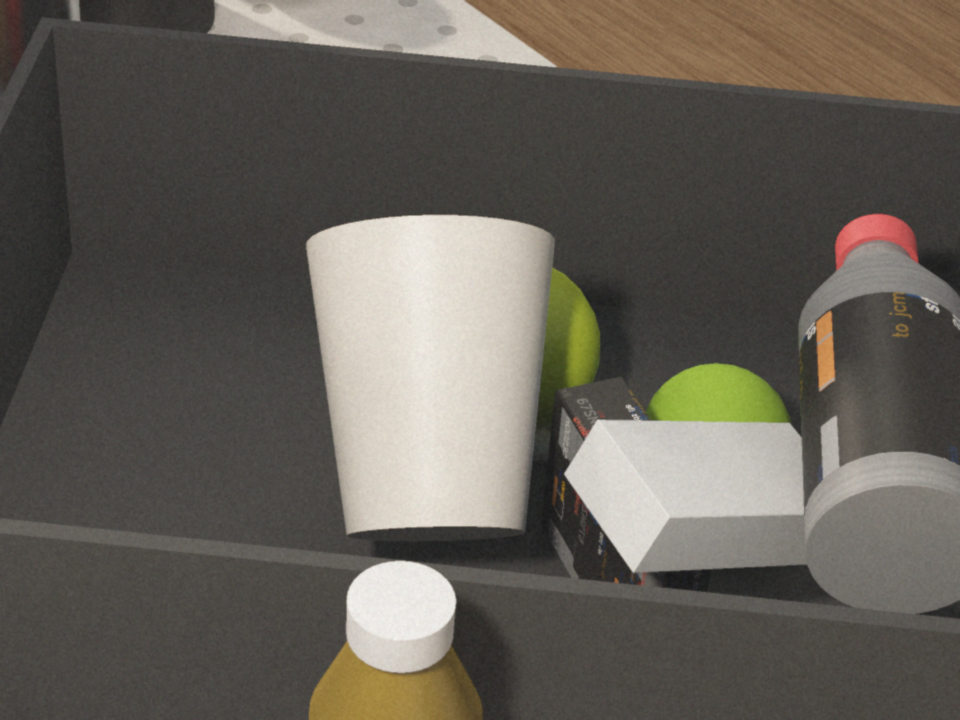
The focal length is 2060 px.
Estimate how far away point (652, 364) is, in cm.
89.1
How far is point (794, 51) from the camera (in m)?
2.920
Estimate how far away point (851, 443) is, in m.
0.661
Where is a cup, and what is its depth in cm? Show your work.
Position in the image: (432, 371)
Opposite edges: (430, 215), (430, 540)
Apparent size = 540 - 215 = 325 px
True size ~ 11.8 cm
Depth = focal length * true size / apparent size = 2060 * 11.8 / 325 = 74.8 cm
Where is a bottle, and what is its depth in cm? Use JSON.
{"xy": [882, 425], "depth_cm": 66.0}
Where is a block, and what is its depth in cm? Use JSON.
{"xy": [695, 492], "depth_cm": 67.4}
